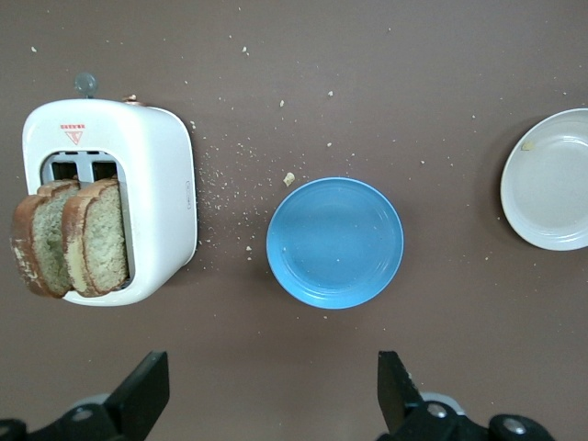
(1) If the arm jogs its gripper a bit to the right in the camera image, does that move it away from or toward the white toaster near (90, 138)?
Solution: Away from
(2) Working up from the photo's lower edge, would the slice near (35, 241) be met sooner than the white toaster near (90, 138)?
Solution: Yes
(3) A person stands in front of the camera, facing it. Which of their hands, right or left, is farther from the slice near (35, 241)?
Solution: Left
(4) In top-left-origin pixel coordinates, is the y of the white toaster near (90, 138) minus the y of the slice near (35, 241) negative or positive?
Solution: Negative
